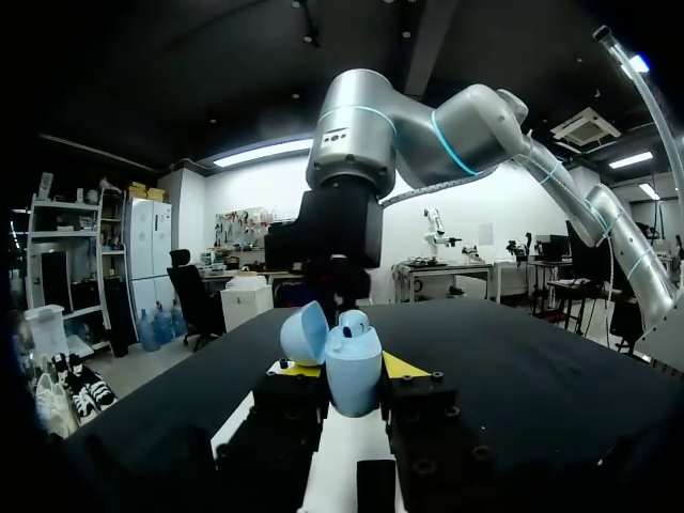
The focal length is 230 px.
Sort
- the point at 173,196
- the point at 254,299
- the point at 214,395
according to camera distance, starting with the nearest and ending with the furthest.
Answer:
the point at 214,395, the point at 254,299, the point at 173,196

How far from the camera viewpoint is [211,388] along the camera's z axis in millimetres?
214

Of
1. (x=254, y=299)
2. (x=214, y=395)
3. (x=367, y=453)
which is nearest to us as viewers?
(x=367, y=453)

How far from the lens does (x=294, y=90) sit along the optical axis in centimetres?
230.1

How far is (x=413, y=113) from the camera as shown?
0.705 feet

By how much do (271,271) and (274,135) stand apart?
195.5 centimetres

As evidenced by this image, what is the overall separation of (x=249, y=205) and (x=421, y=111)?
3541mm

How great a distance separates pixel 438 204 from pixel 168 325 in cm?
396.5

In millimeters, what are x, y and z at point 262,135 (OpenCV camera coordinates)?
(-1389, -1954, 2653)

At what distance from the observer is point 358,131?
7.47 inches

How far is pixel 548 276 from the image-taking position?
243.5 centimetres

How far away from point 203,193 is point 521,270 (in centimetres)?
566.4

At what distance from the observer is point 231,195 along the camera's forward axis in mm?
3191

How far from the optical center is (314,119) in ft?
8.626

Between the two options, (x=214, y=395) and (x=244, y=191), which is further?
(x=244, y=191)

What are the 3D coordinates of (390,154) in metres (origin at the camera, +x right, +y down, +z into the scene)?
(0.033, -0.116, 0.206)

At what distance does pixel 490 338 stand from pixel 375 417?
27.2 centimetres

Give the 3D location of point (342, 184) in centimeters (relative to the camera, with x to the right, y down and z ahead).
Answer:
(-1.4, -7.9, 19.9)

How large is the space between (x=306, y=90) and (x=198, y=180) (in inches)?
94.01

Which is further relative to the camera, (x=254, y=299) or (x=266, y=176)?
(x=266, y=176)

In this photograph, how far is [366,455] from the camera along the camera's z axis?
0.415ft

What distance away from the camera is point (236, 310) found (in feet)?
6.563

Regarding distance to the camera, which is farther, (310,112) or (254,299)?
(310,112)
